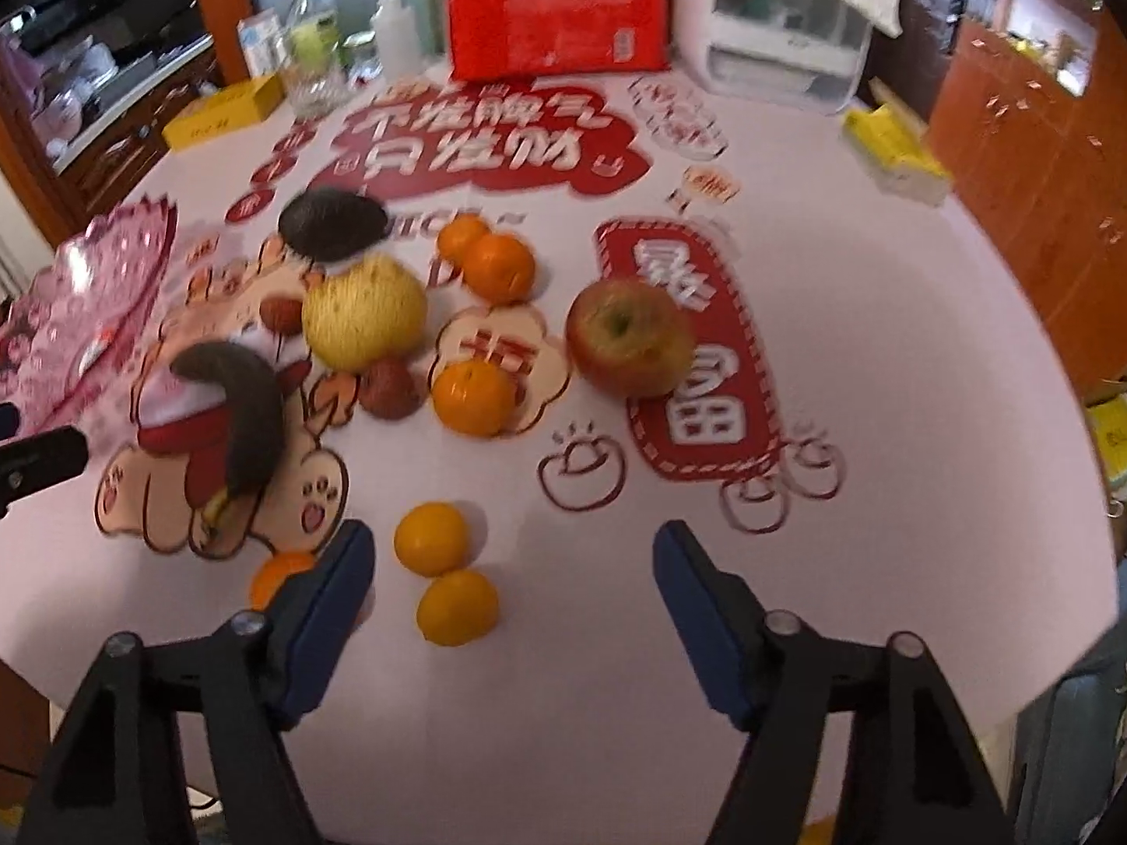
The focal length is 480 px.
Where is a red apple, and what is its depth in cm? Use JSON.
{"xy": [629, 336], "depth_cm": 21.6}
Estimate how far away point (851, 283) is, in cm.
29.5
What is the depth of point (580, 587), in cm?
20.3
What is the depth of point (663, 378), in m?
0.218
